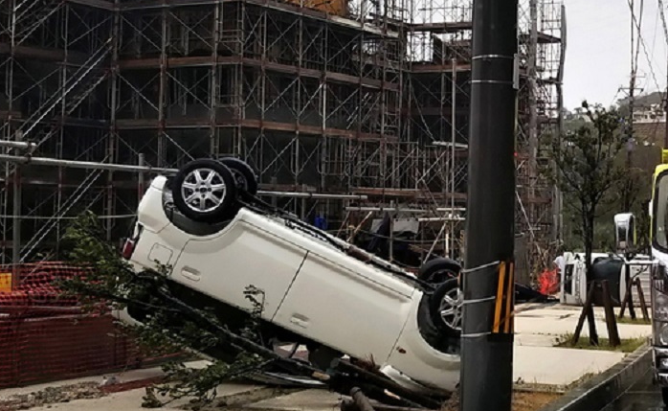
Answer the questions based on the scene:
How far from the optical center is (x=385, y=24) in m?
41.6

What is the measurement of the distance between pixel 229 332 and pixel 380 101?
31704mm

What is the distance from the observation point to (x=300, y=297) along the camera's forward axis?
10533 millimetres

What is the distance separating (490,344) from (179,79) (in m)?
29.1

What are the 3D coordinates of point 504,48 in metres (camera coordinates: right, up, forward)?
(1.41, 1.29, 8.93)

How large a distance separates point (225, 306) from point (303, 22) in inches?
1094

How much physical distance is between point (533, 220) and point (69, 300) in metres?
37.9

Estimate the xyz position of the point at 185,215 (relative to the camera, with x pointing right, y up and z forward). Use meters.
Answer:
(-1.45, -0.09, 10.76)

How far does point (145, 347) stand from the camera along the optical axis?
10.6m

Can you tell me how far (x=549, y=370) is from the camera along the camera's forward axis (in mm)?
14033

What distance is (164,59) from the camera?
34981 millimetres

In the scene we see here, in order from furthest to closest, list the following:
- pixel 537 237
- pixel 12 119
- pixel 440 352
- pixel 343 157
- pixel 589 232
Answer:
pixel 537 237, pixel 343 157, pixel 12 119, pixel 589 232, pixel 440 352

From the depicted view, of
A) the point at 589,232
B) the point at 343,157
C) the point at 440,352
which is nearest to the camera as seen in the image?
the point at 440,352

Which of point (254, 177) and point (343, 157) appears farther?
point (343, 157)

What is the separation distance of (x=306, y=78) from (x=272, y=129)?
362cm

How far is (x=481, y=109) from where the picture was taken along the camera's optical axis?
8904 mm

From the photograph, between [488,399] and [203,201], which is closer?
[488,399]

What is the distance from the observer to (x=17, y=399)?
10.1 metres

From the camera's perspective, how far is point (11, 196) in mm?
32595

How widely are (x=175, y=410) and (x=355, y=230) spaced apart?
9.41 metres

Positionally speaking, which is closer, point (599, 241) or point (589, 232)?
point (589, 232)

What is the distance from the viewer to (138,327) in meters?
10.8

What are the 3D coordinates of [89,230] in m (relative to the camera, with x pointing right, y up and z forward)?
(-2.38, -0.24, 10.75)
